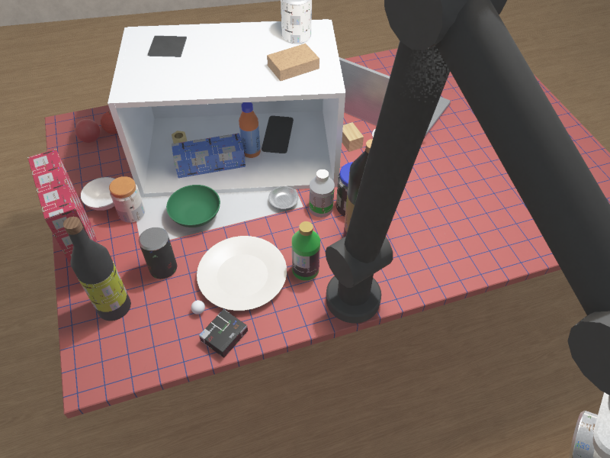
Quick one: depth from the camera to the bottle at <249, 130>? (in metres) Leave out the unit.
1.48
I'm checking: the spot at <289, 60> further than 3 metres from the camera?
Nope
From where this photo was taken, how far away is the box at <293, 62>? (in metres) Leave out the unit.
1.28
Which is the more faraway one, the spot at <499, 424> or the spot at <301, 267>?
spot at <499, 424>
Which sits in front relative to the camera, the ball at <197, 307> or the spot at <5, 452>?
ball at <197, 307>
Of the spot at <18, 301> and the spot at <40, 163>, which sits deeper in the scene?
spot at <18, 301>
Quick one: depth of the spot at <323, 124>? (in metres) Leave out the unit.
1.64
